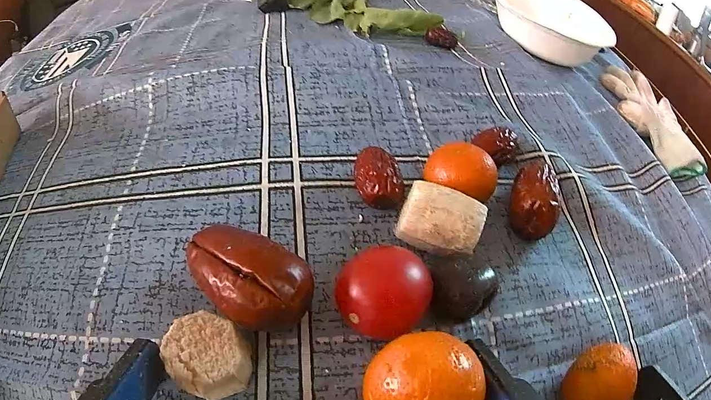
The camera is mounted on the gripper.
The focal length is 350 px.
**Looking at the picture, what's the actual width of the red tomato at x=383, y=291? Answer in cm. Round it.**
3 cm

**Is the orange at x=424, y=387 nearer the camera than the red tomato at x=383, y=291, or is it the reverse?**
The orange

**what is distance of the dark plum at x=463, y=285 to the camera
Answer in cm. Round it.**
11 cm

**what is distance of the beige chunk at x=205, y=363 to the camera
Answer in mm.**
96 mm

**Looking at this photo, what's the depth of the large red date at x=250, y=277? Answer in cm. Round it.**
10 cm

